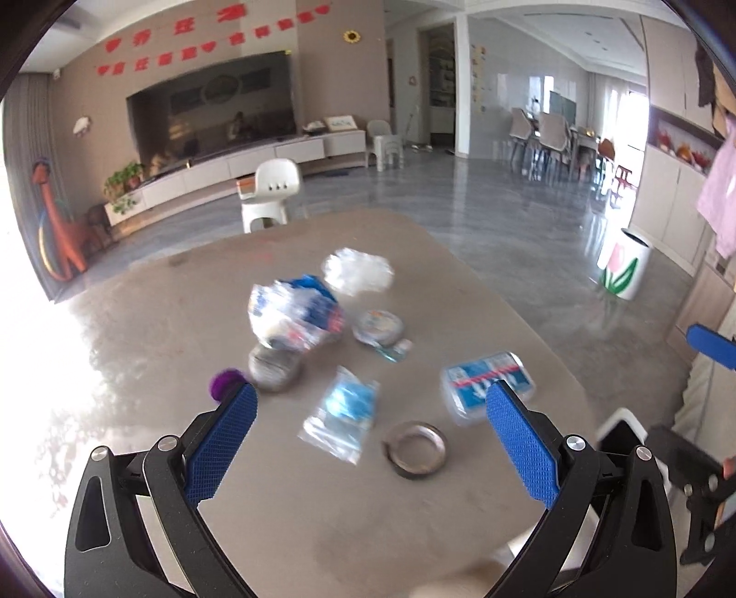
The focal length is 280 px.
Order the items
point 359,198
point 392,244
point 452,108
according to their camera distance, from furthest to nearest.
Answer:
point 452,108 > point 359,198 > point 392,244

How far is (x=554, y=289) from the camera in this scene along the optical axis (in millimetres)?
1038

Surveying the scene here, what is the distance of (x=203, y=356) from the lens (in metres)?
0.314

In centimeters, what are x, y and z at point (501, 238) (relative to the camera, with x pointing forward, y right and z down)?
(140.9, 72.8, -38.5)

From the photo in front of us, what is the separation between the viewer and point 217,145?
77.89 inches

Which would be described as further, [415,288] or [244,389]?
[415,288]

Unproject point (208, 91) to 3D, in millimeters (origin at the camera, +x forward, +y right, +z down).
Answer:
(1632, -1423, -1921)

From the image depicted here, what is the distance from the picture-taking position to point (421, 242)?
20.16 inches

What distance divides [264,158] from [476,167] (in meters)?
2.351

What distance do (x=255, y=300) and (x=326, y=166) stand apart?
2704 millimetres

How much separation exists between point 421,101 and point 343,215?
13.729ft

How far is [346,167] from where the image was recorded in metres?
2.644

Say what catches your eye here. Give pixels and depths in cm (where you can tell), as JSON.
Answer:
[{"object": "white chair", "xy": [272, 196], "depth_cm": 135.1}, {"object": "purple ball", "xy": [224, 382], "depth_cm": 27.2}, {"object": "crumpled blue-and-white plastic bag", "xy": [295, 315], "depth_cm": 25.2}, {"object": "blue-labelled clear box", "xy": [488, 384]}, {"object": "beige table", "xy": [322, 515], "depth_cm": 17.8}, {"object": "clear plastic wad", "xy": [358, 270]}]

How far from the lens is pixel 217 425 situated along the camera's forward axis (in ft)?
0.245

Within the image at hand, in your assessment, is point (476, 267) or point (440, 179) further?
point (440, 179)

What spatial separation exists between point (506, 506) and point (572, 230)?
6.694 ft

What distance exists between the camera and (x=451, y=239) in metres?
1.400

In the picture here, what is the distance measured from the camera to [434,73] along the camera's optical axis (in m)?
3.286
